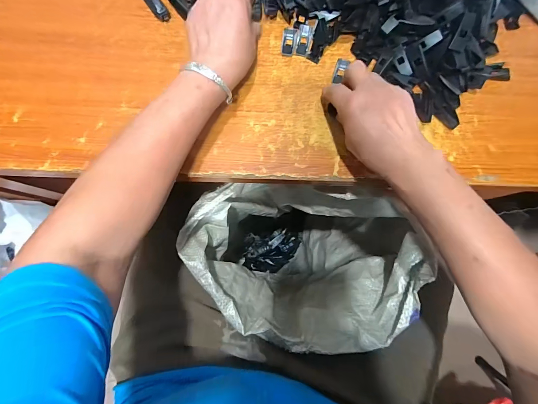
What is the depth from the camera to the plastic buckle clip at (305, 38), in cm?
38.3
